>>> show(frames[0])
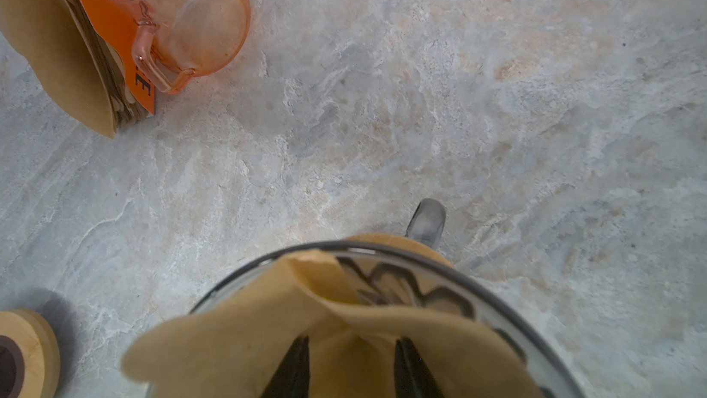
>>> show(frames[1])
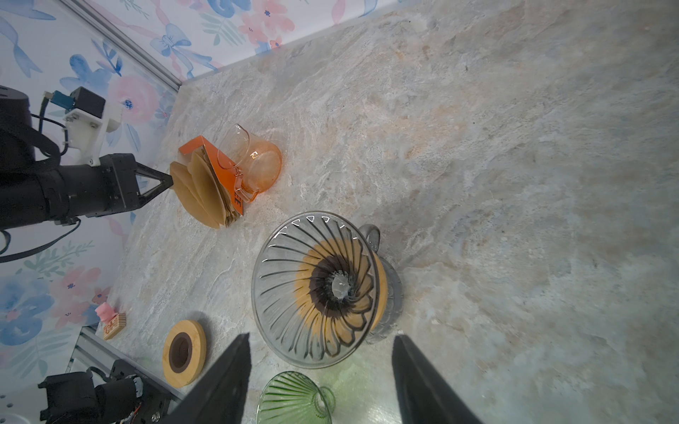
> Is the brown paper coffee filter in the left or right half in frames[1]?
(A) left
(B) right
(A) left
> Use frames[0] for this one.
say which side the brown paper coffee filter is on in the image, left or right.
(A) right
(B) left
(B) left
